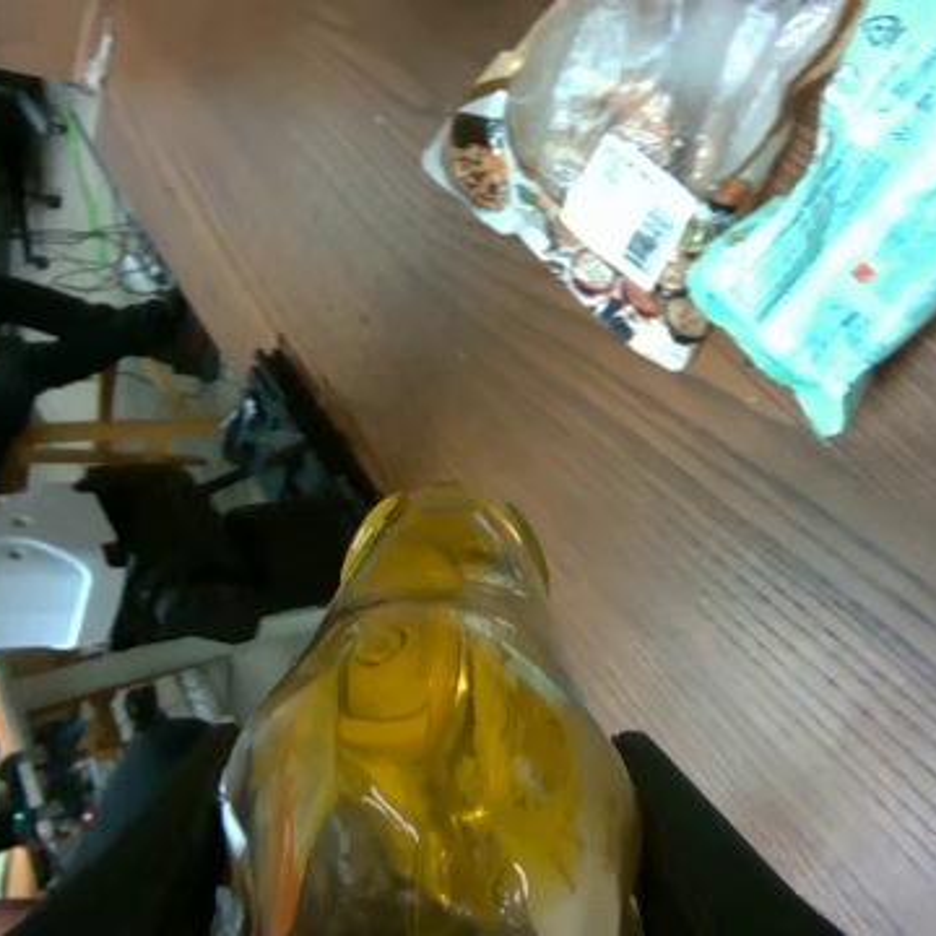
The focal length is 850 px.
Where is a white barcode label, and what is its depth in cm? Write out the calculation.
Position in the image: (627, 209)
Endpoints: (600, 254), (658, 167)
Span in pixels = sqrt((658 - 600)^2 + (254 - 167)^2) = 105 px
Physical span: about 3.8 cm
Distance = focal length * physical span / span in pixels = 850 * 3.8 / 105 = 30.8 cm
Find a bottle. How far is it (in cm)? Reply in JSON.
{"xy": [430, 802], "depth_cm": 6.9}
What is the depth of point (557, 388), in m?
0.390
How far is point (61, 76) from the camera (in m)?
0.797
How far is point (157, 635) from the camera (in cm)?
41.7
